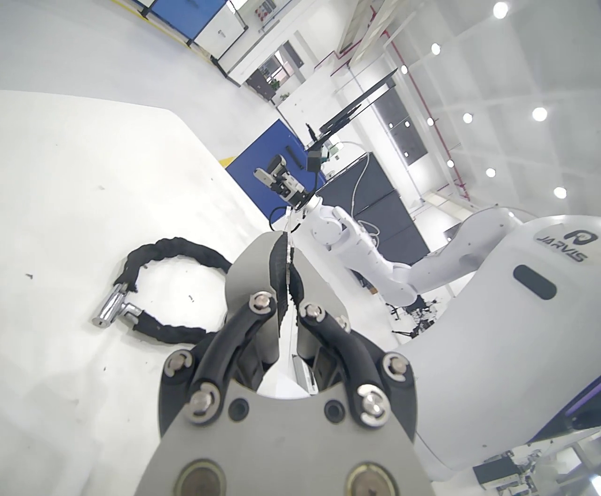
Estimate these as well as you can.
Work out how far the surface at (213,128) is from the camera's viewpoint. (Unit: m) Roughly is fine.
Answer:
The surface at (213,128) sits 2.74 meters from the camera.
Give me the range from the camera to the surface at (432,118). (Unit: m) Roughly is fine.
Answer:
The surface at (432,118) lies at roughly 5.75 meters from the camera.
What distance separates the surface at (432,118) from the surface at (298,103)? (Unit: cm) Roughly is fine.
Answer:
The surface at (432,118) and the surface at (298,103) sit about 347 centimeters from each other.
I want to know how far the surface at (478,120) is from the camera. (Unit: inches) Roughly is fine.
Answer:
In this image, the depth of the surface at (478,120) is roughly 175 inches.
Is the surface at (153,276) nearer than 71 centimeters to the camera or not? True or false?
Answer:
True
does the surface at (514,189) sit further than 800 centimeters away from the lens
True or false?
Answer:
False
